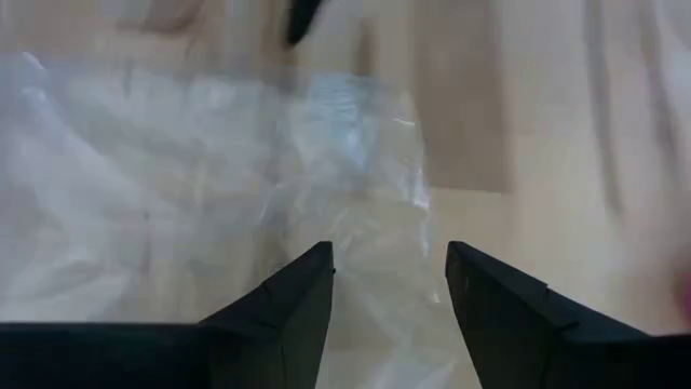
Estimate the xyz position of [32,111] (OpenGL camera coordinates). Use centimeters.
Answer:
(-12.1, 3.3, -13.2)

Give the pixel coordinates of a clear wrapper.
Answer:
(217,184)

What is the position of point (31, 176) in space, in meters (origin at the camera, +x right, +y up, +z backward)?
(-0.115, 0.008, -0.126)

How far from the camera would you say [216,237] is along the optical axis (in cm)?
13.0

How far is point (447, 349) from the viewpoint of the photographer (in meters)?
0.13

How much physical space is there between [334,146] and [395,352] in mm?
84

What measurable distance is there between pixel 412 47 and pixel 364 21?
0.086 feet

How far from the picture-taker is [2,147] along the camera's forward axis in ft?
0.42

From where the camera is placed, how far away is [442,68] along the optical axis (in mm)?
165

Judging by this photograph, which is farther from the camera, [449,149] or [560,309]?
[449,149]

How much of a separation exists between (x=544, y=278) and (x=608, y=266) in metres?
0.03

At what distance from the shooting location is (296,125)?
146 millimetres

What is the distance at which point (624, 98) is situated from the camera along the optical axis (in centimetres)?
17.7

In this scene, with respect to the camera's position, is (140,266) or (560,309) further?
(140,266)

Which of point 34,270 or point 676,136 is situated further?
point 676,136

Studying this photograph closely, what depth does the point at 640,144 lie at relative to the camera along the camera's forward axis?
0.561 ft

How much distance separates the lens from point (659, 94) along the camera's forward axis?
18.1cm
